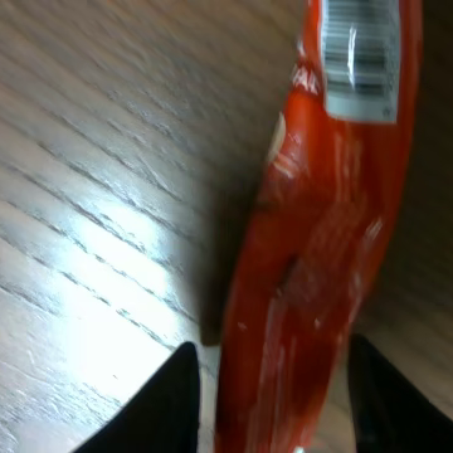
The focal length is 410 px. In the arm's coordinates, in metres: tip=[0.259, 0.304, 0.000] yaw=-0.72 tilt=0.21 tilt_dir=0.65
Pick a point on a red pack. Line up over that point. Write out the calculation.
Red pack: pixel (336, 164)
Where the gripper would land: (263, 374)
Error right in the picture: about 0.013 m
Error up in the picture: about 0.049 m
Picture right, in the arm's axes = (cos(yaw), sin(yaw)) = (cos(-0.72), sin(-0.72)) = (0.752, -0.659)
Picture up, in the arm's axes = (-sin(yaw), cos(yaw)) = (0.659, 0.752)
Move = error right * picture right + error up * picture up = 0.013 * (0.752, -0.659) + 0.049 * (0.659, 0.752) = (0.042, 0.028) m
Goal = tip + move = (0.259, 0.304) + (0.042, 0.028) = (0.301, 0.332) m
Distance to move = sqrt(0.042^2 + 0.028^2) = 0.050 m
Already lined up (within 0.02 m)? 0.050 >= 0.02, so no
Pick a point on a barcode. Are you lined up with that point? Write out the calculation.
Barcode: pixel (359, 20)
Where the gripper would land: (263, 374)
Error right in the picture: about 0.015 m
Error up in the picture: about 0.073 m
Picture right, in the arm's axes = (cos(yaw), sin(yaw)) = (cos(-0.72), sin(-0.72)) = (0.752, -0.659)
Picture up, in the arm's axes = (-sin(yaw), cos(yaw)) = (0.659, 0.752)
Move = error right * picture right + error up * picture up = 0.015 * (0.752, -0.659) + 0.073 * (0.659, 0.752) = (0.059, 0.045) m
Goal = tip + move = (0.259, 0.304) + (0.059, 0.045) = (0.318, 0.349) m
Distance to move = sqrt(0.059^2 + 0.045^2) = 0.074 m
Lined up (within 0.02 m)? 0.074 >= 0.02, so no
